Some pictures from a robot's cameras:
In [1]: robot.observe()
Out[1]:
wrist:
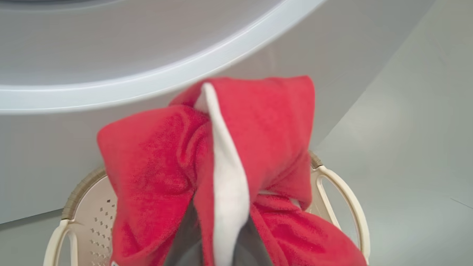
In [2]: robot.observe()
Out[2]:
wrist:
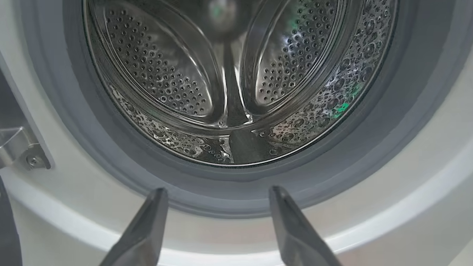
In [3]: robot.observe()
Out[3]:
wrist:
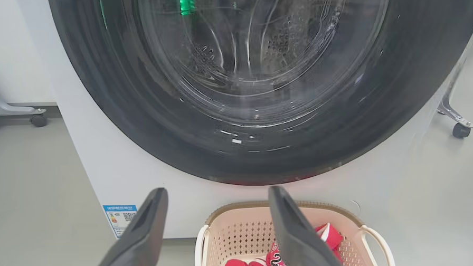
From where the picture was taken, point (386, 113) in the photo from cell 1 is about 555mm away.
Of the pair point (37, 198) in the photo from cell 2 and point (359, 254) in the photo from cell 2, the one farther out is point (359, 254) in the photo from cell 2.
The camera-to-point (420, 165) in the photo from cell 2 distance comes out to 264mm.
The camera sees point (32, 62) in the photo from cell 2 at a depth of 163mm.
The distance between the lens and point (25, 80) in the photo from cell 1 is 174mm.
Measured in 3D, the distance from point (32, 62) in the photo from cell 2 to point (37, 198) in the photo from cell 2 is 127mm.
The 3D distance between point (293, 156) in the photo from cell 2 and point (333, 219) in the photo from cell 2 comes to 83mm.
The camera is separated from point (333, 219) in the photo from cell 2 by 295mm.
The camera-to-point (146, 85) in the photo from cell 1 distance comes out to 208mm.
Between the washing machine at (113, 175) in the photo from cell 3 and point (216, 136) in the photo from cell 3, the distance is 207mm.
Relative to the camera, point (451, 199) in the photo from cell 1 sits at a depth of 466mm.
